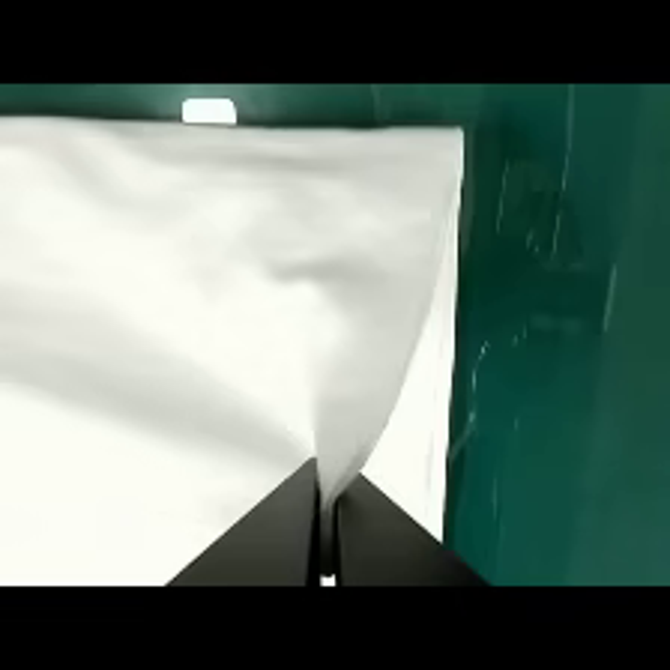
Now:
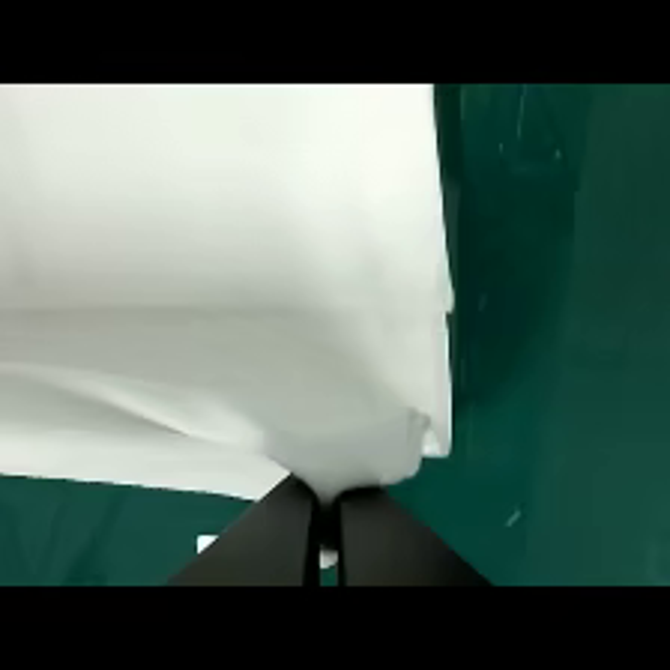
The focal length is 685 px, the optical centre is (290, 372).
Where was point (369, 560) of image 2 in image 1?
on the gripper
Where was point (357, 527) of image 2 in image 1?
on the gripper
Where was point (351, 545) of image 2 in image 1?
on the gripper
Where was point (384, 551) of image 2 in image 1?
on the gripper
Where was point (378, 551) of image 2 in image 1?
on the gripper
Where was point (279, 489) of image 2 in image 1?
on the gripper
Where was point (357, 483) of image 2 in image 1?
on the gripper
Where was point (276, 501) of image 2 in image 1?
on the gripper
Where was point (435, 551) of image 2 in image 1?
on the gripper
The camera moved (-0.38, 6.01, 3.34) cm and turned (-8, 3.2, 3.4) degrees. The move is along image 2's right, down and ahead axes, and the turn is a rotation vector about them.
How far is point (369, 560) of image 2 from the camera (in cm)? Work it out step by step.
Same point in image 1: it moves with the camera, so can't triangulate
Depth by eye ≈ 11.3 cm
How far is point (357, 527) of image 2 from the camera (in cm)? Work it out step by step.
Same point in image 1: it moves with the camera, so can't triangulate
Depth by eye ≈ 12.5 cm
